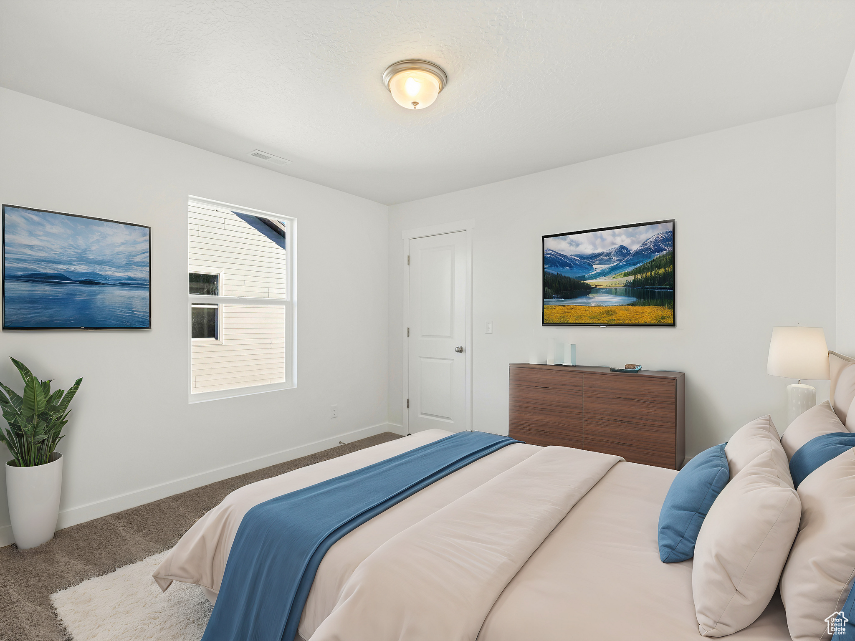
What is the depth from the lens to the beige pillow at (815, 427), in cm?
152.9
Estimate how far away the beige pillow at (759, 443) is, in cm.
149.4
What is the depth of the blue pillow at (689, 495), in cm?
132.1
